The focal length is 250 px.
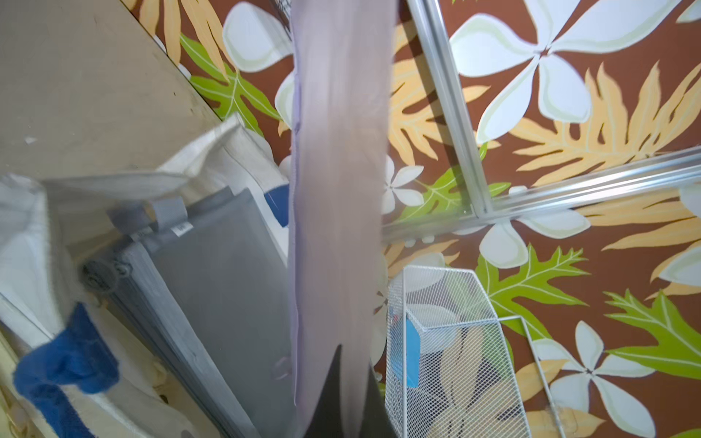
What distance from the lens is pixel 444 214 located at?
1.673 ft

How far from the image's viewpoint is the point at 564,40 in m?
0.296

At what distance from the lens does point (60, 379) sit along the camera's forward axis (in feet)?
0.340

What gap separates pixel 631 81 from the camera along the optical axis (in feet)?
1.013

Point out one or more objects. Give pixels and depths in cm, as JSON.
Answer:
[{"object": "grey pouch", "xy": [220, 272], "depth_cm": 20.2}]

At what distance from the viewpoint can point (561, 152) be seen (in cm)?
38.6

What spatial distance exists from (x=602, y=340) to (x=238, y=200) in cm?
42.9

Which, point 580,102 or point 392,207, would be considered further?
point 392,207

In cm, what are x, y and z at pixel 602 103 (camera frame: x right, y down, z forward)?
(34.3, -14.4, 33.1)

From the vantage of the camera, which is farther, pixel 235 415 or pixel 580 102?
pixel 580 102

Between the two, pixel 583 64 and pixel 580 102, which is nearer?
pixel 583 64

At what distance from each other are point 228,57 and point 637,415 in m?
0.659

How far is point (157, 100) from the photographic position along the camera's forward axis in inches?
14.82

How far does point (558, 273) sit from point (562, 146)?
0.183 m

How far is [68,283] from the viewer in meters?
0.123

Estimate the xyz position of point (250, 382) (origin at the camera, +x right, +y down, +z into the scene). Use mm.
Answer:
(-81, 126, 203)

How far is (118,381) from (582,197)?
1.899 feet

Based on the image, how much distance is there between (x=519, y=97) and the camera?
1.141ft
